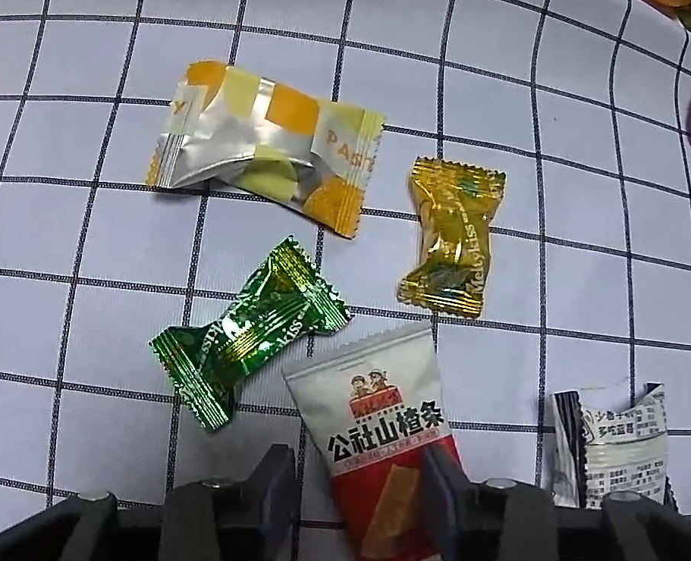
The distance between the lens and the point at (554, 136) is 21.8 cm.
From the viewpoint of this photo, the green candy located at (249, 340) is 16.4 cm away.
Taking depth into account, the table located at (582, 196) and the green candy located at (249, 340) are 14.2 cm apart.
